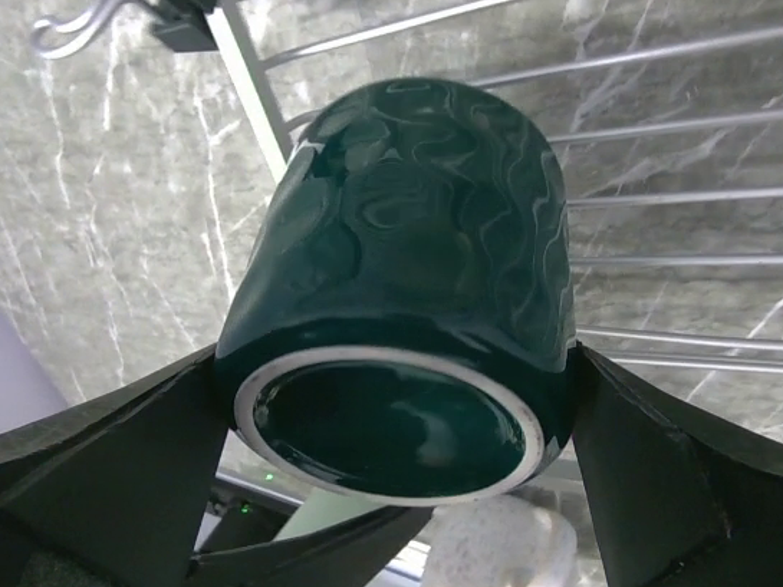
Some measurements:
Q: Left/right offset of the cup at x=502, y=559 with respect to the end effector?
[A] 5.5 cm to the right [B] 5.5 cm to the left
A: A
Q: whats the distance to the glossy dark teal ceramic mug at x=397, y=339 from the gripper fingers
[A] 9.7 cm [B] 4.6 cm
A: B
Q: If the gripper moves 2 cm in the direction it points, is it still short of the cup at x=502, y=559, or not?
[A] Yes [B] No
A: B
